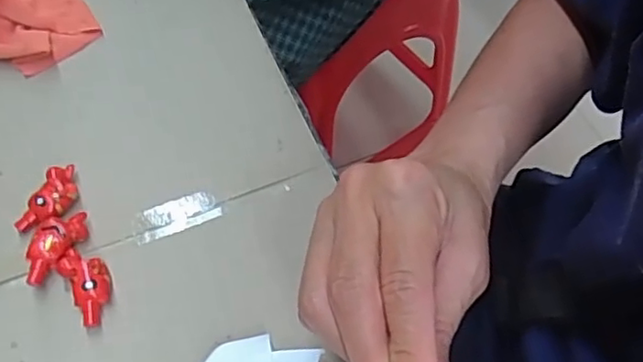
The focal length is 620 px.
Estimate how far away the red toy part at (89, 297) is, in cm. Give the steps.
Edges: (87, 258), (98, 326)
Actual size ≈ 3.2 cm
Apparent size = sqrt((98 - 87)^2 + (326 - 258)^2) = 69 px
Distance from the camera = focal length * actual size / apparent size = 620 * 3.2 / 69 = 28.8 cm
